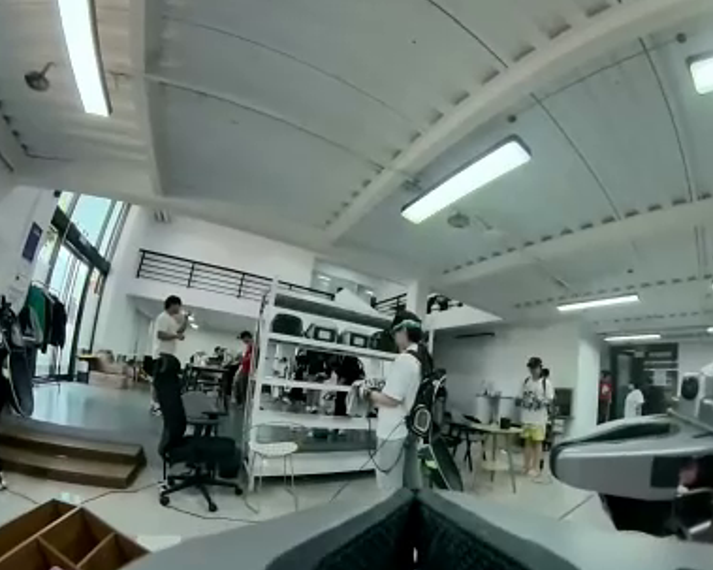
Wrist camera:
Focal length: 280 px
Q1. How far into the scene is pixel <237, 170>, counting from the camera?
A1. 2.74 metres

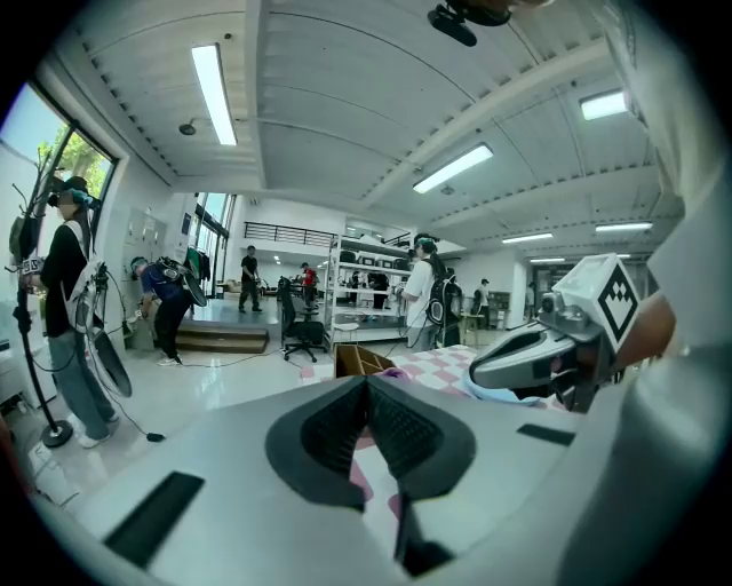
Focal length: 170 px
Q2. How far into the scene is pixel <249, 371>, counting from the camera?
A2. 1.74 metres

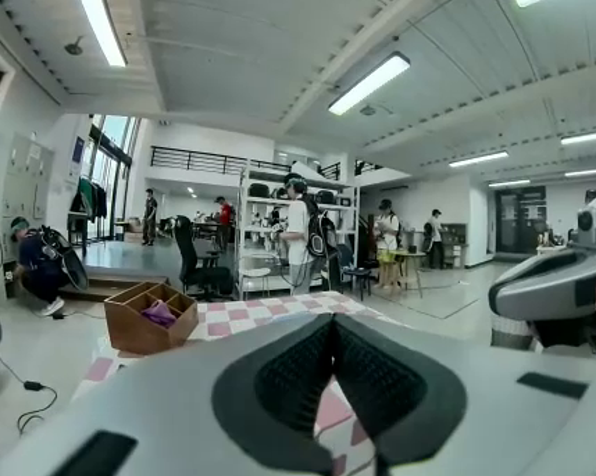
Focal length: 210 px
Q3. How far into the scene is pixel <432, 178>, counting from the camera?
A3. 4.95 metres

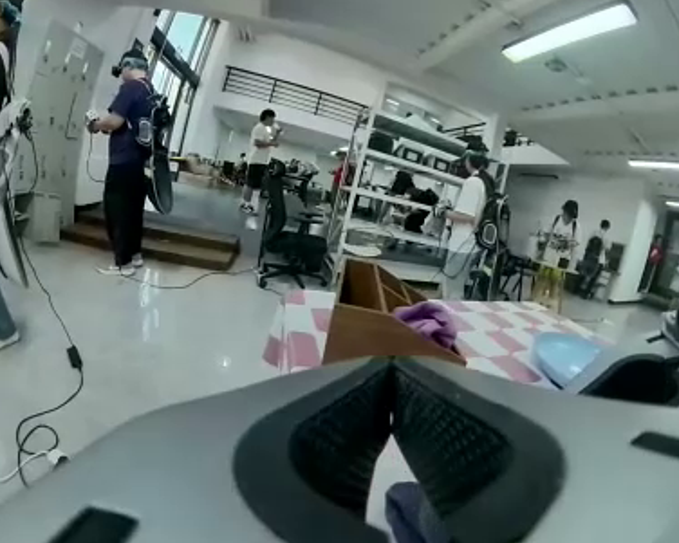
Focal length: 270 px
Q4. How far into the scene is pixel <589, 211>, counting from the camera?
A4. 3.96 metres

